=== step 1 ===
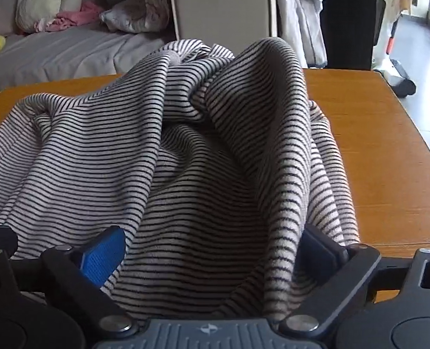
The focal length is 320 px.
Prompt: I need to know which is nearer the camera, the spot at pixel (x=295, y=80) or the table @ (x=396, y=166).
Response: The spot at pixel (x=295, y=80).

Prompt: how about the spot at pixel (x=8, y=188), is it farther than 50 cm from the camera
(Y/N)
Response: N.

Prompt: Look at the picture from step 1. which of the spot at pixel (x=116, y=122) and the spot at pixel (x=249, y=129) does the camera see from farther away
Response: The spot at pixel (x=116, y=122).

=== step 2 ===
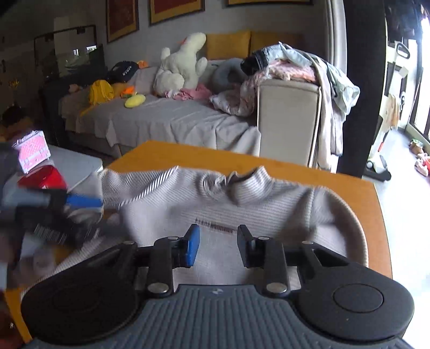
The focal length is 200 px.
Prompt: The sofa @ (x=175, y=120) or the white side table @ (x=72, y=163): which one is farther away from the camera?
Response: The sofa.

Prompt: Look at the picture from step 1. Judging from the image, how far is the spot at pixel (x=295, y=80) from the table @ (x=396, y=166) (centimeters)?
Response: Roughly 11.8 cm.

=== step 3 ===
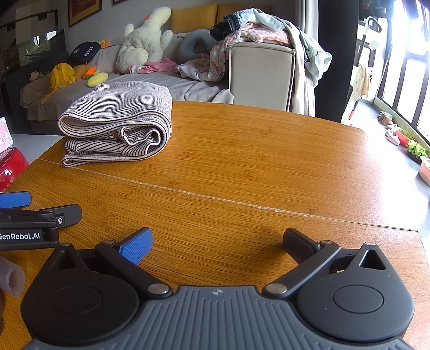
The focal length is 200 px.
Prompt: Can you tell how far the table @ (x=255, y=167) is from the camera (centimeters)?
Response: Roughly 22.4 cm.

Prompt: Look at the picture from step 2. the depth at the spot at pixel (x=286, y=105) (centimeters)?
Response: Roughly 67.1 cm.

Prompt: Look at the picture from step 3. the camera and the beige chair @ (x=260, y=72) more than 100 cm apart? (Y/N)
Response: N.

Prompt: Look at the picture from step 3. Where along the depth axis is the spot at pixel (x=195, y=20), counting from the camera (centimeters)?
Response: Roughly 110.9 cm.

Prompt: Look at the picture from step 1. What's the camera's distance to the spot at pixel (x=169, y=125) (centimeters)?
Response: Roughly 23.8 cm.

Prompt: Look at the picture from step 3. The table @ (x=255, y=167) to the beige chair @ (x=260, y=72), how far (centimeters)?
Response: Roughly 56.2 cm.

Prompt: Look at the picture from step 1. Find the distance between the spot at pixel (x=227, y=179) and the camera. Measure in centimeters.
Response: Roughly 20.0 cm.

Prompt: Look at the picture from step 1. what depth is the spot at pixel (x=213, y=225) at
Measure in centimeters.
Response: Roughly 17.5 cm.

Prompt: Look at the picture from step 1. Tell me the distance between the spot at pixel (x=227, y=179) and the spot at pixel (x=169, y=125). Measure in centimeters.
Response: Roughly 7.0 cm.

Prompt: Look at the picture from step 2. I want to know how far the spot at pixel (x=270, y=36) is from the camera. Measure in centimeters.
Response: Roughly 113.6 cm.

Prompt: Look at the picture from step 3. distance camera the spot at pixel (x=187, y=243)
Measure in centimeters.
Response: Roughly 14.9 cm.

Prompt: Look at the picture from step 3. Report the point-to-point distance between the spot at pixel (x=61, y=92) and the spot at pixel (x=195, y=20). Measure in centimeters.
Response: Roughly 119.1 cm.

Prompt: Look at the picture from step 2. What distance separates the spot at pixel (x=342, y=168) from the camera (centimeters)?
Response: Roughly 112.2 cm.

